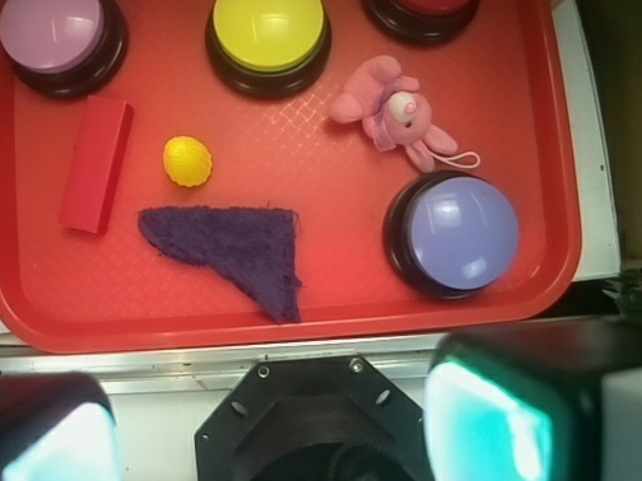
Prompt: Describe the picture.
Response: A gripper is over a red tray holding several colored push buttons, a pink plush toy, a red block, a small yellow object and a dark purple cloth.

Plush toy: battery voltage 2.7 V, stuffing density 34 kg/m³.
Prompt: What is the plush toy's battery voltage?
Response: The plush toy's battery voltage is 2.7 V.

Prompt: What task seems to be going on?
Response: Handling objects on a tray

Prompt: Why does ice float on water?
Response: Ice floats because it is less dense than liquid water.

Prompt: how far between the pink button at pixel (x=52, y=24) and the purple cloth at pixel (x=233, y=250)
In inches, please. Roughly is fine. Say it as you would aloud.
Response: Eight inches

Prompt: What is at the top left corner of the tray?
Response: A pinkish-purple push button

